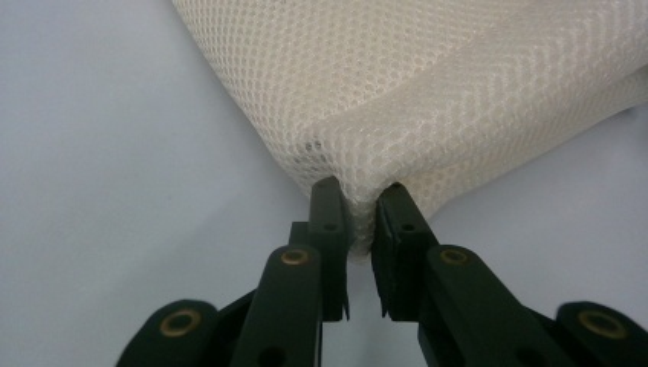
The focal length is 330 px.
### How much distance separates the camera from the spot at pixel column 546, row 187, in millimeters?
Estimated at 163 mm.

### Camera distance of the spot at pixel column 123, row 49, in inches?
6.7 in from the camera.

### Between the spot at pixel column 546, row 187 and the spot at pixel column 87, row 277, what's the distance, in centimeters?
Around 20.6 cm.

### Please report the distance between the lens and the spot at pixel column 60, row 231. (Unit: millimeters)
Depth: 131 mm.

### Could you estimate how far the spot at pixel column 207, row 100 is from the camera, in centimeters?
Approximately 16.3 cm.

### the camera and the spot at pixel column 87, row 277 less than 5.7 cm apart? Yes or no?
no

